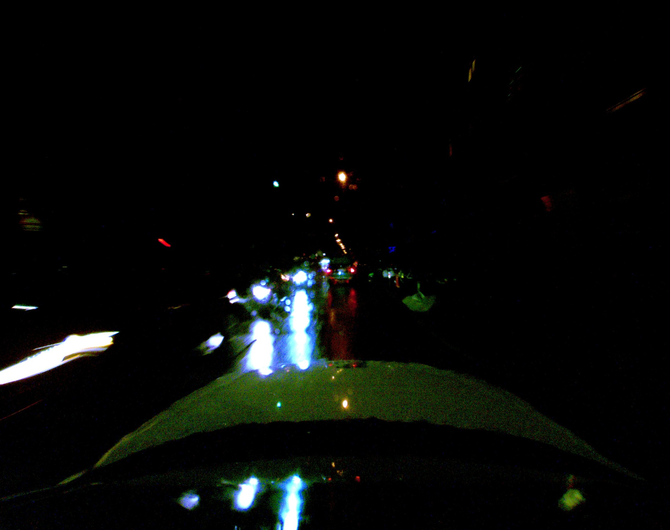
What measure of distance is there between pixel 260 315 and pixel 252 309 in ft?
2.01

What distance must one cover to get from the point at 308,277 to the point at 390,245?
1374 inches

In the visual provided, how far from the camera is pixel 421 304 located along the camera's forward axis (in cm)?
786

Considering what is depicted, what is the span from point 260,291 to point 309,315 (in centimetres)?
179

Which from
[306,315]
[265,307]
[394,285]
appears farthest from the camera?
[394,285]

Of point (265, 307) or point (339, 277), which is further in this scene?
point (339, 277)

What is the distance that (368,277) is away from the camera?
16686 mm

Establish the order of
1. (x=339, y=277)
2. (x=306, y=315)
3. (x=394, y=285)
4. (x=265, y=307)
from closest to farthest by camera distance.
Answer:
(x=306, y=315), (x=265, y=307), (x=394, y=285), (x=339, y=277)

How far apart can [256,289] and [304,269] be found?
6.94 meters

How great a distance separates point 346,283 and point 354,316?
970 centimetres

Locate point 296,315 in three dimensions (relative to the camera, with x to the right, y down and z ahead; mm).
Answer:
(-1030, 1312, 6923)

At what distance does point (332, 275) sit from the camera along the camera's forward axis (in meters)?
16.6

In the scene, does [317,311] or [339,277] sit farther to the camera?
[339,277]

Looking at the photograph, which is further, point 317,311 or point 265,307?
point 265,307

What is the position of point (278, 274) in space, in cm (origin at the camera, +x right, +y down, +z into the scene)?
(-196, 32, 909)

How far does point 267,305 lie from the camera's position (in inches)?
326

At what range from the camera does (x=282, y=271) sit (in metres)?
9.31

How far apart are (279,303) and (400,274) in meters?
8.03

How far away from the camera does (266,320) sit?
21.3 feet

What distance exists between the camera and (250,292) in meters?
7.72

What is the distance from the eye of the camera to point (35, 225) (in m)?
14.5

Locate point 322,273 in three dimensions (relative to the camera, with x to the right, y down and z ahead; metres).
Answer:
(-0.82, 0.55, 16.72)

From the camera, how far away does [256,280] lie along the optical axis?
798 centimetres
